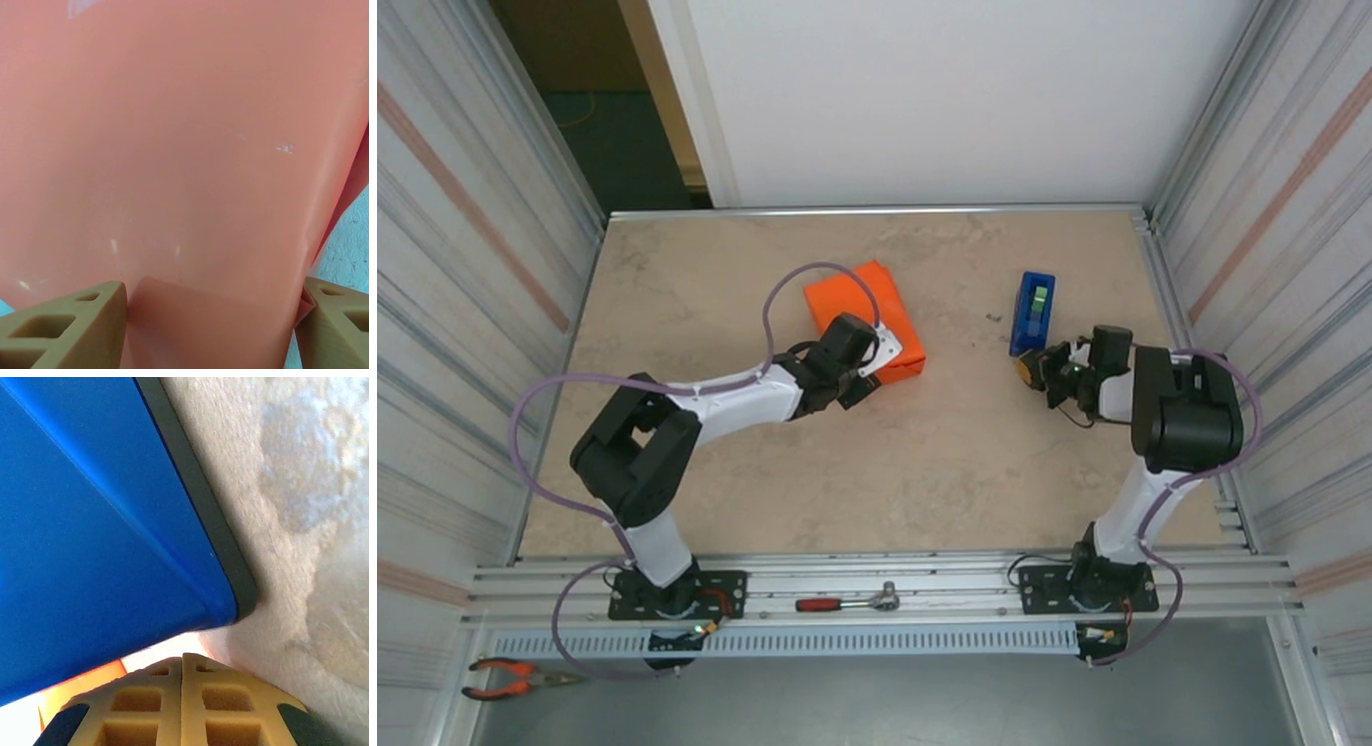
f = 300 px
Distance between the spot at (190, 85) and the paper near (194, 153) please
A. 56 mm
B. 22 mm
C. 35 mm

B. 22 mm

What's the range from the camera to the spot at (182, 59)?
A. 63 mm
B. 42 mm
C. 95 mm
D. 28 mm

C. 95 mm

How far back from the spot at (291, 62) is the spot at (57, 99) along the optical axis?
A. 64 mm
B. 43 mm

B. 43 mm

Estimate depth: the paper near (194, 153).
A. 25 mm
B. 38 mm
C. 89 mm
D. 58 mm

C. 89 mm

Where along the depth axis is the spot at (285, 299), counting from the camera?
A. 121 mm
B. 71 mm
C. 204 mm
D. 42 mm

B. 71 mm

